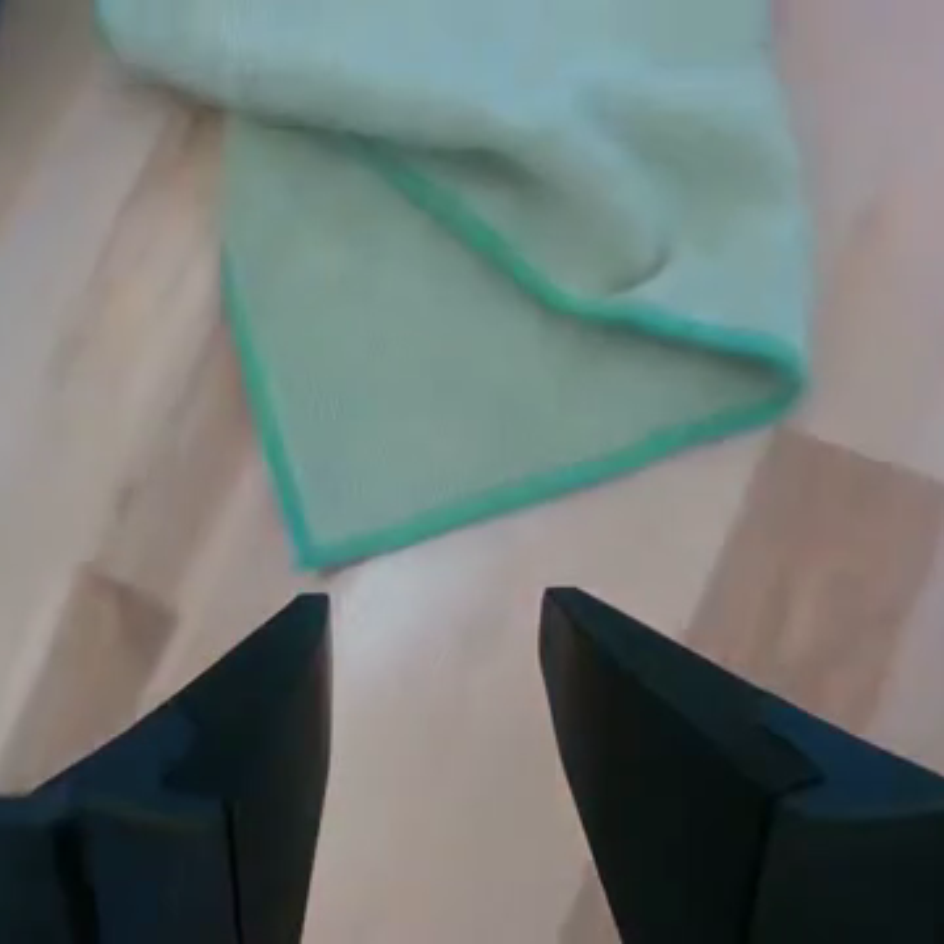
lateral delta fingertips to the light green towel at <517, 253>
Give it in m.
right 0.039 m
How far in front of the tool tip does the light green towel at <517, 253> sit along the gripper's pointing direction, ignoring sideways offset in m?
0.168 m
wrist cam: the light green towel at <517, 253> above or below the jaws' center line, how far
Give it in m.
up 0.032 m
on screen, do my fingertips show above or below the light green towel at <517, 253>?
below
